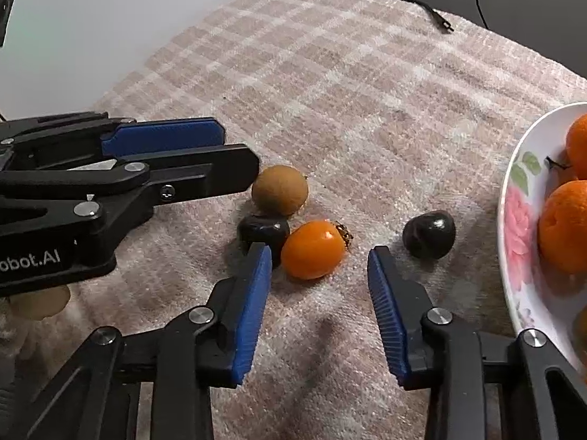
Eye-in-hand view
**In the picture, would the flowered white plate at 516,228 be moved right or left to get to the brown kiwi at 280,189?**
Left.

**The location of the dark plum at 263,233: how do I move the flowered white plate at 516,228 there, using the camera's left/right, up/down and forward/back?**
Left 0.106 meters / down 0.005 meters / forward 0.032 meters.

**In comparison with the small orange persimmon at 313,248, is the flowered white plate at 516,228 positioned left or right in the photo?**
Right.

